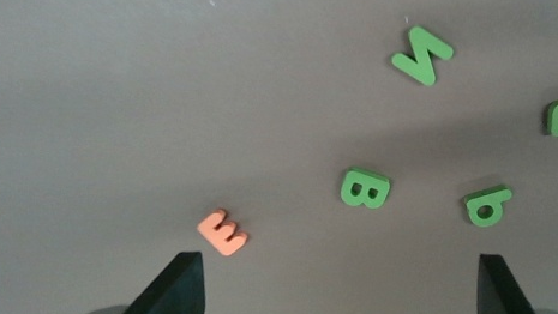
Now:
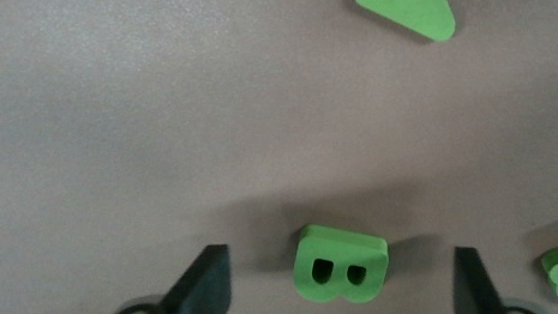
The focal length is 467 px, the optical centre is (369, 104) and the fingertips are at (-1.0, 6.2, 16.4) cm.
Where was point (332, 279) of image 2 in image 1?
[360, 194]
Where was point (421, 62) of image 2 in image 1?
[417, 93]
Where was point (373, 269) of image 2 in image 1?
[381, 191]
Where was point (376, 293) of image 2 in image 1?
[381, 203]
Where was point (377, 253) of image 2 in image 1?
[384, 184]
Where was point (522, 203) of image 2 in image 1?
[457, 168]
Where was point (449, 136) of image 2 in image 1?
[426, 130]
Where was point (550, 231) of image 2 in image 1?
[469, 184]
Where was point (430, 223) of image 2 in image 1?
[412, 172]
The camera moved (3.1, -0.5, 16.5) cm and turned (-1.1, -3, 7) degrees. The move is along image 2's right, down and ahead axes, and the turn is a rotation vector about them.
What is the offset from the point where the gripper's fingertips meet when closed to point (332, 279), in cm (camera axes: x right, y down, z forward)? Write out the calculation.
Match in image 1: (360, 194)
Lens distortion: small
Without the rotation = (360, 194) rotated by (1.1, 3, -7) degrees = (395, 184)
Parallax in y = 184 − 279 = -95 px
Pixels from centre = 184 − 104 = 80 px
Depth = (focal length × move down − pixels from centre × move ahead) ÷ parallax = (467 × (-0.5) − 80 × 16.5) ÷ (-95) = (-233.5 − 1320) ÷ (-95) = -1553.5 ÷ (-95) = 16.4 cm
Right of the camera = (x − centre x) × depth ÷ focal length = (332 − 369) × 16.4 ÷ 467 = -1.3 cm
Down from the camera = (y − centre y) × depth ÷ focal length = (279 − 104) × 16.4 ÷ 467 = 6.1 cm
Offset = (right, down, depth) − fingertips = (-1.3, 6.1, 16.4) − (-1.0, 6.2, 16.4) = (-0.3, -0.1, 0.0) cm
Between the fingers? yes
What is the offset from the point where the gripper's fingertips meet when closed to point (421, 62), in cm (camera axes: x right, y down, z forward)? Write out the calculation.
Match in image 1: (417, 93)
Lens distortion: small
Without the rotation = (417, 93) rotated by (1.1, 3, -7) degrees = (440, 77)
Parallax in x = 440 − 421 = 19 px
Pixels from centre = 440 − 369 = 71 px
Depth = (focal length × move right − pixels from centre × move ahead) ÷ parallax = (467 × 3.1 − 71 × 16.5) ÷ 19 = (1447.7 − 1171.5) ÷ 19 = 276.2 ÷ 19 = 14.5 cm
Right of the camera = (x − centre x) × depth ÷ focal length = (421 − 369) × 14.5 ÷ 467 = 1.6 cm
Down from the camera = (y − centre y) × depth ÷ focal length = (62 − 104) × 14.5 ÷ 467 = -1.3 cm
Offset = (right, down, depth) − fingertips = (1.6, -1.3, 14.5) − (-1.0, 6.2, 16.4) = (2.6, -7.5, -1.9) cm
Between the fingers? no
